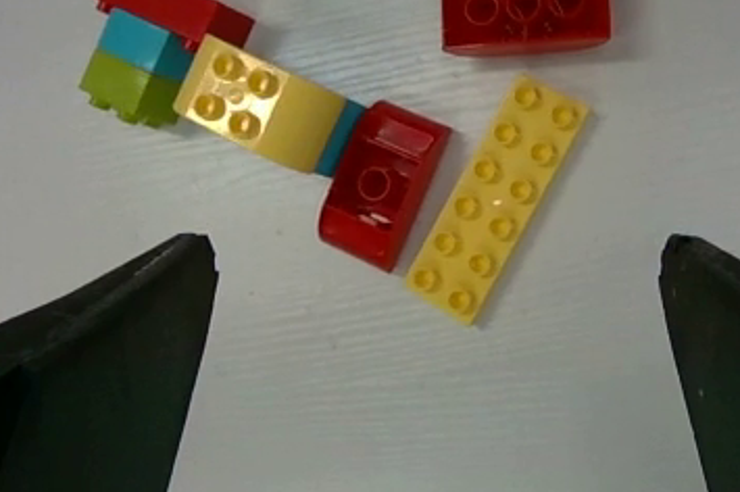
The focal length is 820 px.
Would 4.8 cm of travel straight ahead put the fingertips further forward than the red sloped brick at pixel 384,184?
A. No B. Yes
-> A
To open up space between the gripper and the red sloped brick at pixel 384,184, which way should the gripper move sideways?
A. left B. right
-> B
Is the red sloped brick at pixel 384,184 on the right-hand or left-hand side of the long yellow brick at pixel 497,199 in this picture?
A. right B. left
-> B
